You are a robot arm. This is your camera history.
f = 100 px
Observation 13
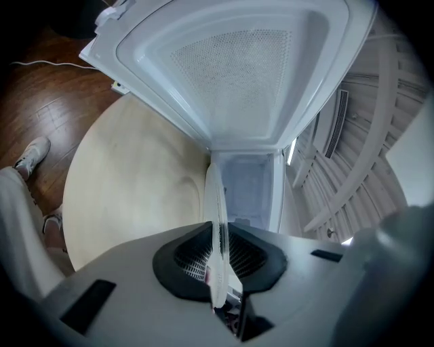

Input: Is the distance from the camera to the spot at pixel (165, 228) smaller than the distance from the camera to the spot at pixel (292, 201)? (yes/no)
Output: Yes.
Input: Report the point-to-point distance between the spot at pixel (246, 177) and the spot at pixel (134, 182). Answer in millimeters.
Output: Approximately 512mm.
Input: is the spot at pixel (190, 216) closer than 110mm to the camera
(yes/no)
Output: No.
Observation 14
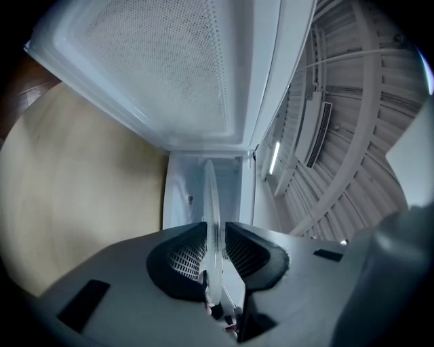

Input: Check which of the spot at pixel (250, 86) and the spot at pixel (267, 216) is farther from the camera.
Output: The spot at pixel (267, 216).
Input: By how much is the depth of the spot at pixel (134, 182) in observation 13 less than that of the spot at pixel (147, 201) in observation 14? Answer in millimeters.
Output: 108mm.
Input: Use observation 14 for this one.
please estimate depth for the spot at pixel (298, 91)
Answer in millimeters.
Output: Approximately 2038mm.
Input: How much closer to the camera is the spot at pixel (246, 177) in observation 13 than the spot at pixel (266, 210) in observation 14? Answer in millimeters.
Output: 2551mm.
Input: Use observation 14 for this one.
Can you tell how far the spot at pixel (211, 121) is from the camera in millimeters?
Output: Approximately 162mm.
